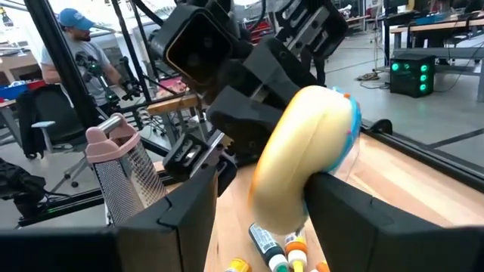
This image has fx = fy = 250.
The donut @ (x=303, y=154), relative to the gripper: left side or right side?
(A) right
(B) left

(A) right

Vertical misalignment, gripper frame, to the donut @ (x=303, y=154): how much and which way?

1.4 cm up.

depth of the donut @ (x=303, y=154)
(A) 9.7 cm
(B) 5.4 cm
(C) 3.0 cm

(A) 9.7 cm

